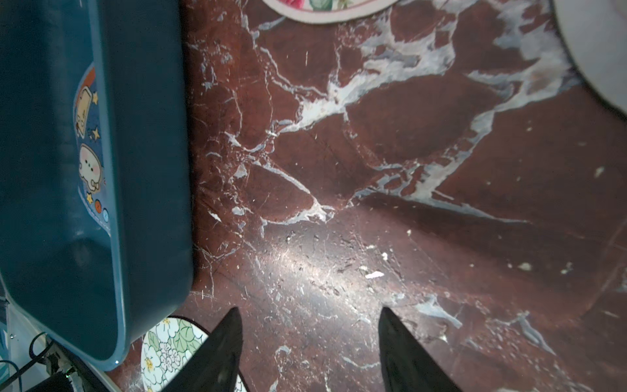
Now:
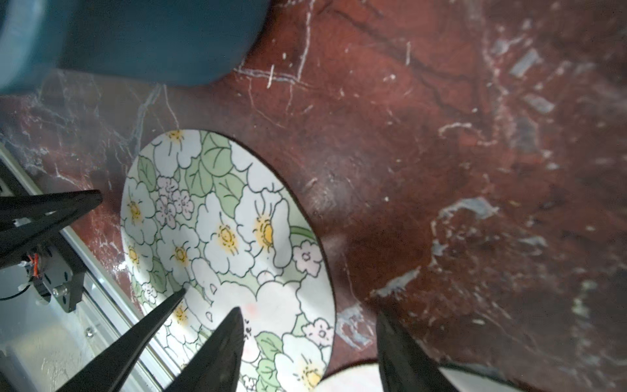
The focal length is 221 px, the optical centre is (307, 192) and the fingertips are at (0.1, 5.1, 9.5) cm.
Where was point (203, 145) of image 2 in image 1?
[179, 326]
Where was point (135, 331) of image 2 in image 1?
out of view
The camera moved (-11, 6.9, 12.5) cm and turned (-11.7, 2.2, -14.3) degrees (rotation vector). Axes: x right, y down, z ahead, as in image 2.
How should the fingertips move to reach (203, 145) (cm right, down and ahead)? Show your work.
Same point in image 1: (179, 326)
Lens distortion: small, but non-square pixels can throw off triangulation
Estimated depth ≈ 12.3 cm
Right of the camera = (x − centre x) × depth ÷ focal length = (203 − 307) × 12.3 ÷ 221 = -5.8 cm
Down from the camera = (y − centre y) × depth ÷ focal length = (145 − 192) × 12.3 ÷ 221 = -2.6 cm
From the fingertips = (right, down, depth) − fingertips = (-5.8, -2.6, 12.3) − (0.1, 5.1, 9.5) = (-5.9, -7.7, 2.8) cm
If I closed now, would that point be between the fingertips? no
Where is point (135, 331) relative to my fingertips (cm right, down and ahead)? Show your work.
Same point in image 1: out of view, so can't triangulate
Estimated depth ≈ 11.8 cm
Right of the camera ≈ -9.2 cm
Down from the camera ≈ 7.0 cm
From the fingertips = (right, down, depth) − fingertips = (-9.2, 7.0, 11.8) − (0.1, 5.1, 9.5) = (-9.3, 1.9, 2.3) cm
If I closed now, would that point be between the fingertips? no
